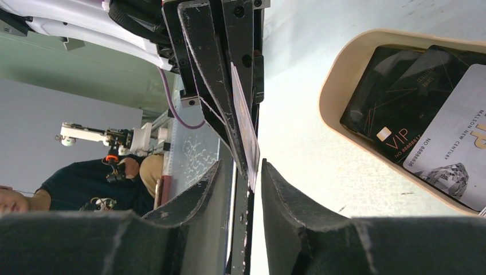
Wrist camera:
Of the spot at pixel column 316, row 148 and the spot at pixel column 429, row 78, the spot at pixel column 429, row 78 is higher.
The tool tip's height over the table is 6.5 in.
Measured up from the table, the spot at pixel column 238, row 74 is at 6.5 in.
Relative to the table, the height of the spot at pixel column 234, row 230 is 0.0 in.
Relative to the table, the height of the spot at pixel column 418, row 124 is 1.3 in.
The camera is 9.7 in above the table.
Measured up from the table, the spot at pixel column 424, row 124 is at 1.3 in.
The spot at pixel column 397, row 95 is 1.3 in above the table.
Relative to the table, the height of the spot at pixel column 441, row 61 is 1.3 in.
